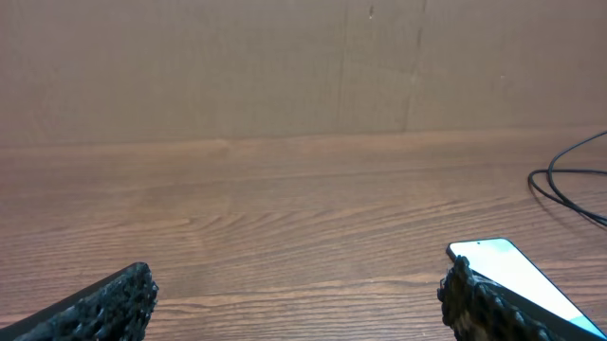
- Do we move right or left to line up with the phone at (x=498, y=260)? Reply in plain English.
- Going by the photo, right.
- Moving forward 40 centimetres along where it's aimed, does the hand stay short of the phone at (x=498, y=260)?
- No.
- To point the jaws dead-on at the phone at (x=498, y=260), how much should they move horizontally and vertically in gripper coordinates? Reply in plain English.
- Move the gripper 20.5 centimetres right and 15.5 centimetres down.
